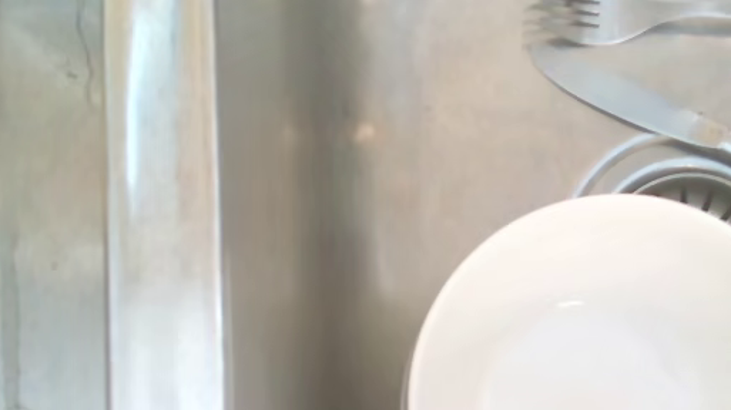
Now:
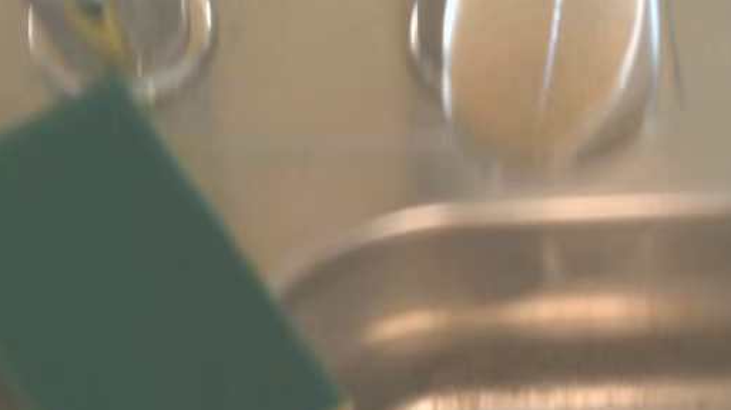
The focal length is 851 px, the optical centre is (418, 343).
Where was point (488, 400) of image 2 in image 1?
out of view
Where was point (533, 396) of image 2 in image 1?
out of view
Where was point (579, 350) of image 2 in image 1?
out of view
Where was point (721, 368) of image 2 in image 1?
out of view
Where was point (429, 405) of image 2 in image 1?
out of view
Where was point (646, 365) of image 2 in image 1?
out of view
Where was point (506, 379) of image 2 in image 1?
out of view
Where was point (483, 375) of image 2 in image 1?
out of view
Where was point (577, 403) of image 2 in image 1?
out of view
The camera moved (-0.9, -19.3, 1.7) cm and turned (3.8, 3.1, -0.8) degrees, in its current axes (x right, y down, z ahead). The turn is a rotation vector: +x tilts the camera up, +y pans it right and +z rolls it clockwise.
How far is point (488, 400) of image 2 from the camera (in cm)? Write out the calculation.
Match in image 1: out of view, so can't triangulate
Estimated depth: about 41.0 cm
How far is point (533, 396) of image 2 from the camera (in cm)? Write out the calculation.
Match in image 1: out of view, so can't triangulate
Estimated depth: about 41.1 cm
